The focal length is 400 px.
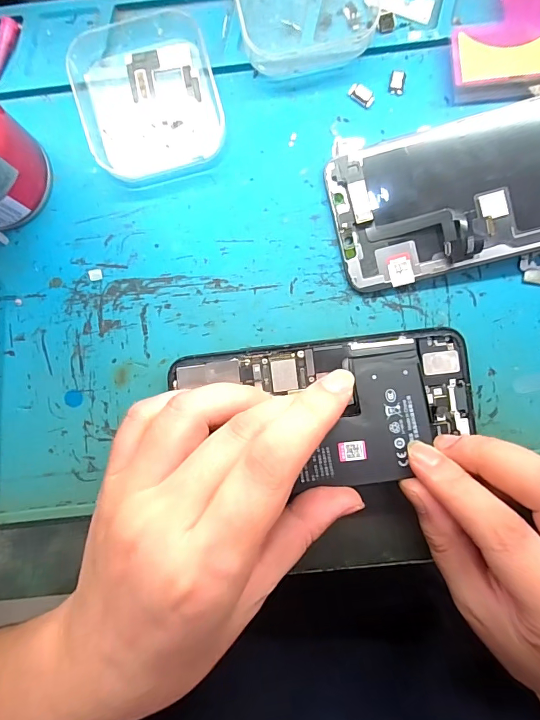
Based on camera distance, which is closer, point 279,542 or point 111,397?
point 279,542

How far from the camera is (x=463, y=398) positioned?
0.19 metres

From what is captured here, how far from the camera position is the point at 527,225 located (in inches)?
7.38

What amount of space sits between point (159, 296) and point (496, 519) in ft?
0.57

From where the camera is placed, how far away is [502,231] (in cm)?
18.8

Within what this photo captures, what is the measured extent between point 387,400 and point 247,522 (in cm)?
9.4

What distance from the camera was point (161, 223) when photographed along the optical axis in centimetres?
19.9

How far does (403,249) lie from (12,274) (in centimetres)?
19.2

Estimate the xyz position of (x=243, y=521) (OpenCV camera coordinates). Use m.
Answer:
(-0.009, 0.051, 0.128)

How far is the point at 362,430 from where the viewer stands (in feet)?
0.62

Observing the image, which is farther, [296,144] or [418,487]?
[296,144]

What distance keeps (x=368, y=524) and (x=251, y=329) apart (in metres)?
0.11

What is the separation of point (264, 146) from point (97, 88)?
0.274 ft

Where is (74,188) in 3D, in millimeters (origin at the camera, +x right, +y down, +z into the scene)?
(-97, -85, 200)

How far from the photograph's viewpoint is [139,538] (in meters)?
0.14

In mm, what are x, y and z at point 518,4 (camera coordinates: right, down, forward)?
(117, -167, 190)

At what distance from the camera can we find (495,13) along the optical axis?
19.1 centimetres

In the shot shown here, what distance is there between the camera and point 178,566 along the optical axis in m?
0.13

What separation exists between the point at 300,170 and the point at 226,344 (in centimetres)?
9.3

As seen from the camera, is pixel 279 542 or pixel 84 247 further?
pixel 84 247

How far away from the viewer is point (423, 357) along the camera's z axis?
0.19 metres
